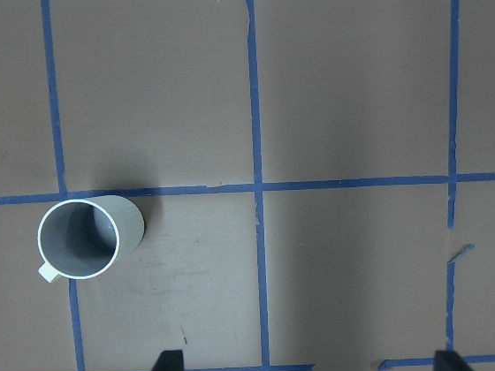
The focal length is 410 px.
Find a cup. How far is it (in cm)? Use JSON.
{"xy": [86, 234], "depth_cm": 51.0}
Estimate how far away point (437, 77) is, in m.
0.492
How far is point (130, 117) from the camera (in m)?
0.495
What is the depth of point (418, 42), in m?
0.486
